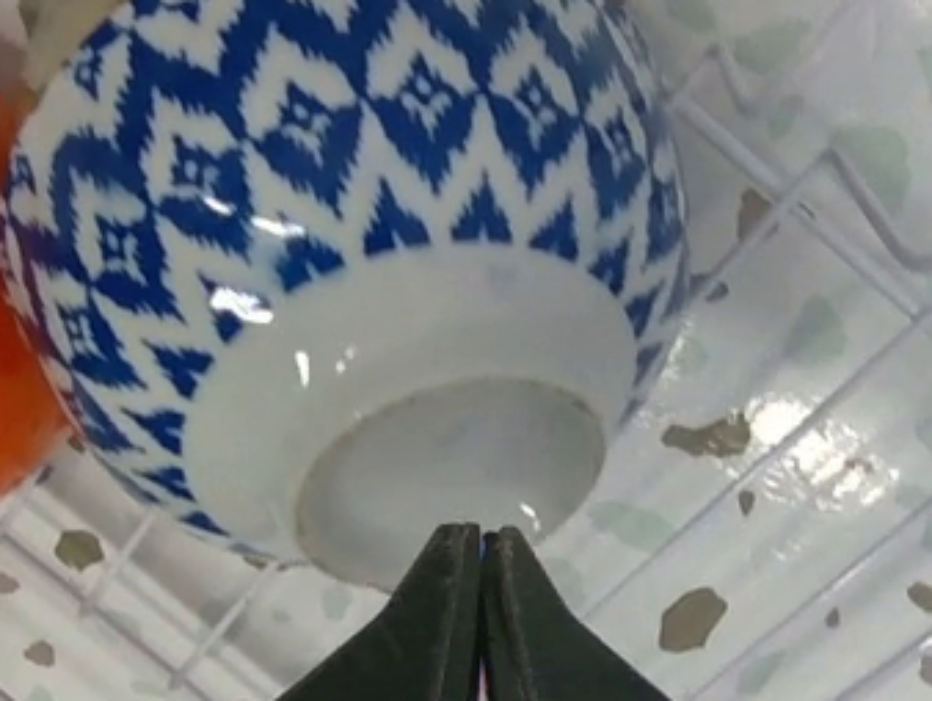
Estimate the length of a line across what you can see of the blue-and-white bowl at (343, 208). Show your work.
Physical size ≈ 9.9 cm
Edge pixels: (38, 349), (672, 149)
Size in the image = √((672 - 38)² + (349 - 149)²) = 665 px
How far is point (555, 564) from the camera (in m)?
0.26
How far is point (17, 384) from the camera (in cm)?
21.2
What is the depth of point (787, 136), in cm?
21.3
